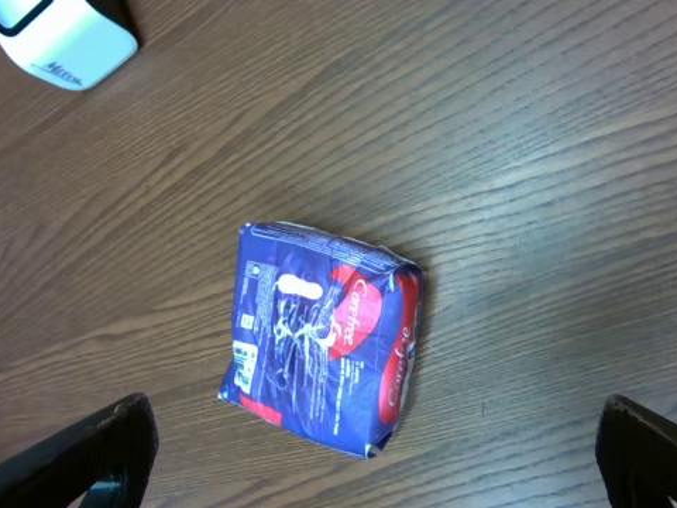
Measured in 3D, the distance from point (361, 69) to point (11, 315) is 43.9 cm.
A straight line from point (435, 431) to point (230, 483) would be 18.7 cm long.
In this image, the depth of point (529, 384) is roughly 28.6 cm.
